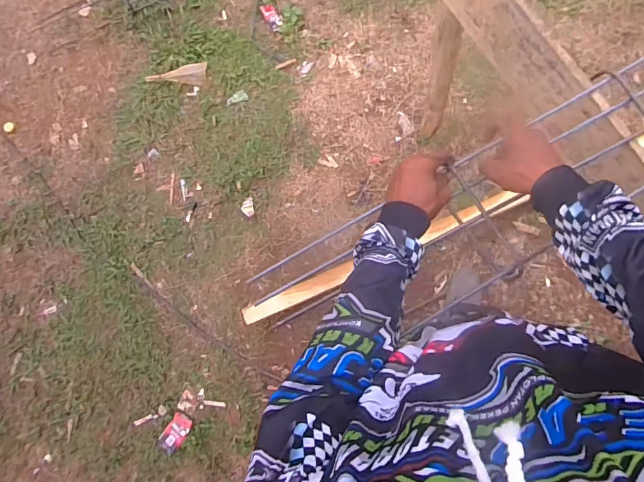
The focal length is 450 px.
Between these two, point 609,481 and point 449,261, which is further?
point 449,261

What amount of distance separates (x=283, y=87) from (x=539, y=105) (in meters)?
1.083

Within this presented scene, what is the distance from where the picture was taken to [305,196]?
5.017 ft

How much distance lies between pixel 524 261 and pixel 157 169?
1.287m

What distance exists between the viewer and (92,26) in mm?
1693

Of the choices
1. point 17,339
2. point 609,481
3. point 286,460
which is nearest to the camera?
point 609,481

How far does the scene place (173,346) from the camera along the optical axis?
151.2 centimetres

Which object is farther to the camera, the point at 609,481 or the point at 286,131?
the point at 286,131

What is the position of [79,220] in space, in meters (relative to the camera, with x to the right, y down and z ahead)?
(-0.867, -0.075, 1.609)

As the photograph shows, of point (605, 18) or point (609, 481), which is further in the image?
point (605, 18)

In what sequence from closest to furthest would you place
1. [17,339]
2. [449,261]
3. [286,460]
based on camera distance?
[286,460] < [449,261] < [17,339]

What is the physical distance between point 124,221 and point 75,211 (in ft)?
0.609

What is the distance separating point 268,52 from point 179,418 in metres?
1.314

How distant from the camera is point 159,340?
59.72 inches

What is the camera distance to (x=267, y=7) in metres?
1.660

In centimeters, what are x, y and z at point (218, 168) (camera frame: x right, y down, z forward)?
(-36.8, -25.8, 160.6)

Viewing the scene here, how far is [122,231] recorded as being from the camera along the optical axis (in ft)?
5.218

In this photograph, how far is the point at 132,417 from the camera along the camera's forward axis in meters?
1.476

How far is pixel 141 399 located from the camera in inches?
58.53

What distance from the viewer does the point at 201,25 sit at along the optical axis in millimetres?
1695

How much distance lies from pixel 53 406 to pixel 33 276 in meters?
0.452

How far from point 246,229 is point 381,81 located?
0.706 m

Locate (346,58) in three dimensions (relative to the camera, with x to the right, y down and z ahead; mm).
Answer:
(89, -665, 1638)
